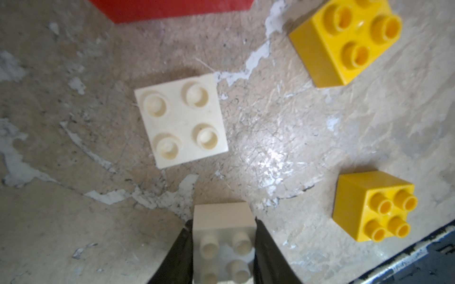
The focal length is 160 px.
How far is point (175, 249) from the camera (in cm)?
7.1
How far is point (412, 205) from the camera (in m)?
0.09
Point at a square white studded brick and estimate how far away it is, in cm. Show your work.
Location: (179, 105)
Edges: (146, 129), (220, 110)
Apparent span = sqrt((220 - 146)^2 + (129 - 110)^2) = 76 px
Real span: about 3.1 cm
Depth = focal length * real span / apparent span = 160 * 3.1 / 76 = 6.5 cm
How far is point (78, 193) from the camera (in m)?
0.09
